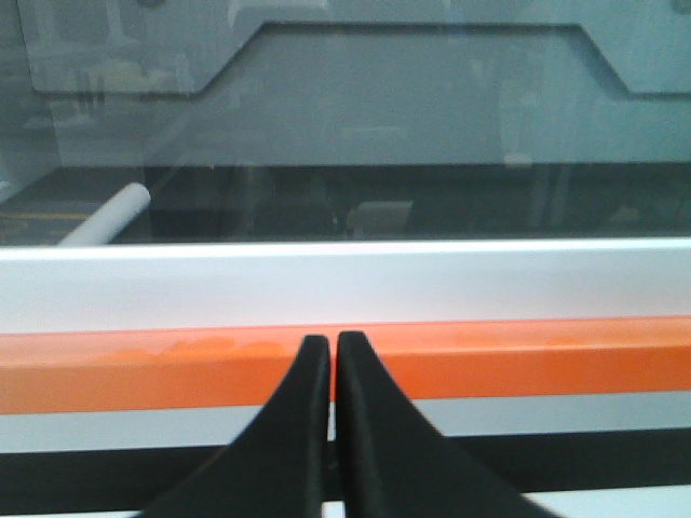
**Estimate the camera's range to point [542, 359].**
22.0 centimetres

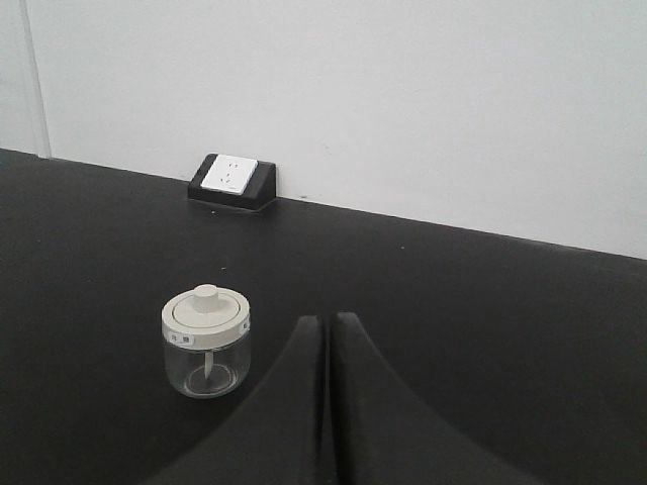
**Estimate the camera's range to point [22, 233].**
79.6 centimetres

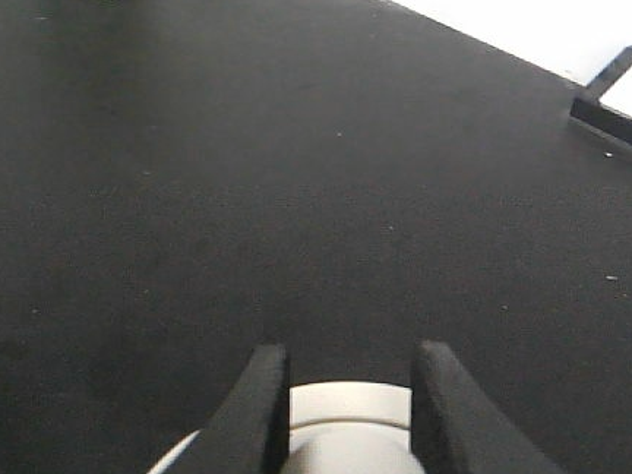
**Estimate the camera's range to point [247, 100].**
77.7 centimetres

